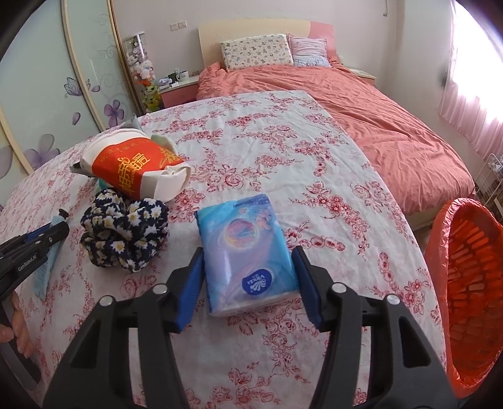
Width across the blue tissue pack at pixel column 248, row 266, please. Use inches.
roughly 1.9in
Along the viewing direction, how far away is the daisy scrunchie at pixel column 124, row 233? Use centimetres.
Depth: 10.1cm.
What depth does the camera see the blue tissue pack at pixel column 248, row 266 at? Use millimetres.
The blue tissue pack at pixel column 248, row 266 sits about 104mm away.
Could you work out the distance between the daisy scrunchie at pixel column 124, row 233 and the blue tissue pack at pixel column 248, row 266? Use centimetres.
About 7.9cm apart.
